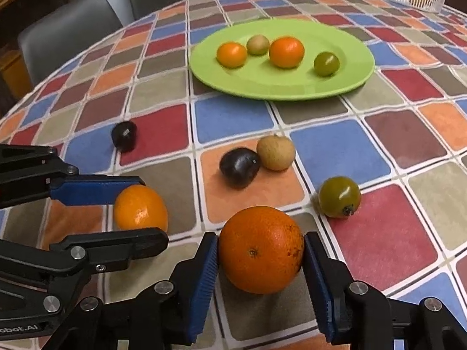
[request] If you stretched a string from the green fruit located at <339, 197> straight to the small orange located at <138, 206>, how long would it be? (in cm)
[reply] 12 cm
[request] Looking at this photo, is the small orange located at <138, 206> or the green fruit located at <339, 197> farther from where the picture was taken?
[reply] The green fruit
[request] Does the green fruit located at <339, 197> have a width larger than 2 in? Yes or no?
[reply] No
